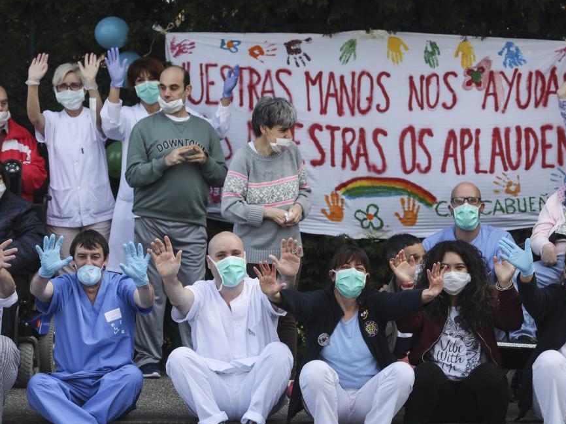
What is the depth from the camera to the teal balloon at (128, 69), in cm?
953.1
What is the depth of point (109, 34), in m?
9.477
